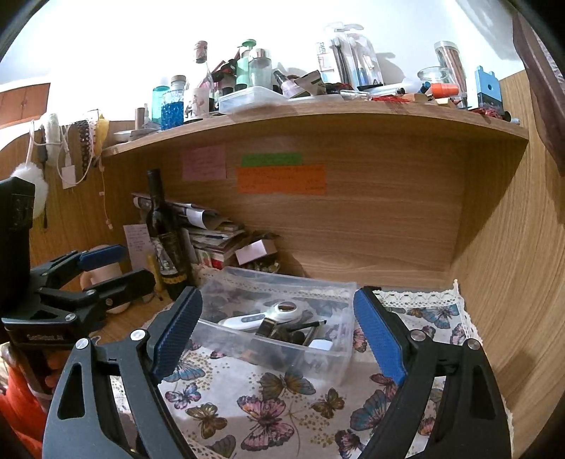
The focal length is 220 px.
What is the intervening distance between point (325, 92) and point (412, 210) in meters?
0.315

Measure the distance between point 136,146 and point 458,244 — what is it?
0.668 meters

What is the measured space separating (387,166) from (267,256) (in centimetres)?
32.1

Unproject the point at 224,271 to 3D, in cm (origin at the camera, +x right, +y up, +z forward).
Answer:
(-10.4, -7.3, 41.9)

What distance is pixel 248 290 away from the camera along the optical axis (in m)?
0.453

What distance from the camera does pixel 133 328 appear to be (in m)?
0.348

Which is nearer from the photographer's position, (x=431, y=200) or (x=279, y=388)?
(x=279, y=388)

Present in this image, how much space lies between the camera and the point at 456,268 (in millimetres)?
346

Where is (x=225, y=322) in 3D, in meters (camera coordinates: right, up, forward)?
(-0.089, -0.151, 0.345)

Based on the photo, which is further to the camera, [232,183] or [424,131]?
[232,183]

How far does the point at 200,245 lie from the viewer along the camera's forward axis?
1.475 ft

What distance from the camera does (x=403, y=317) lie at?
1.109 ft

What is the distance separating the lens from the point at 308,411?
0.204 m

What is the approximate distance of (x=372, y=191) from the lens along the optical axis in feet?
1.344

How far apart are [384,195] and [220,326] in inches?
15.08

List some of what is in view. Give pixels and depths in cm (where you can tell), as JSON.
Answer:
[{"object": "butterfly-print cloth", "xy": [283, 406], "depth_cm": 21.4}, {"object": "shelf", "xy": [318, 113], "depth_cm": 20.3}, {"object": "small white block", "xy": [321, 344]}, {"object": "dark wine bottle", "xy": [164, 233], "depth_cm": 39.4}, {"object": "clear plastic box", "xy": [328, 360]}]

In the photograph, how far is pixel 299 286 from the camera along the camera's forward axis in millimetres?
415

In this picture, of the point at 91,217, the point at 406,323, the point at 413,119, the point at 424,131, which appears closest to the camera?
the point at 413,119
